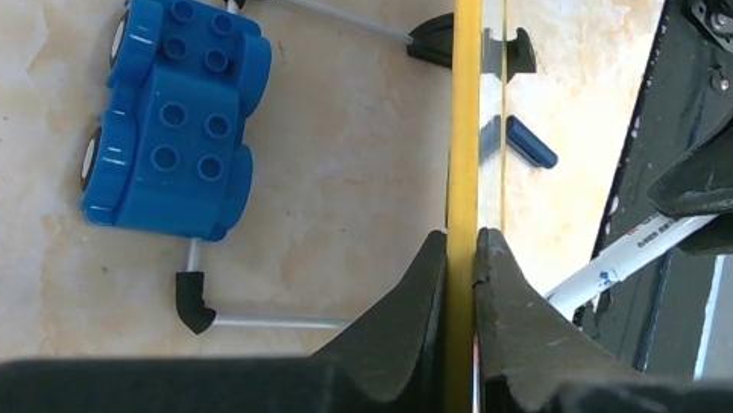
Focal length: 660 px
Input: Determine the physical width of the blue block seen at <169, 169>. No need to be exact.
Output: roughly 49 millimeters
Input: Tell me the distance from the viewpoint to the blue block seen at <169, 169>. No need to be exact.
Output: roughly 231 millimeters
Input: What would a ruler say the blue block seen at <169, 169> is, lengthwise? No need to be exact.
Output: roughly 92 millimeters
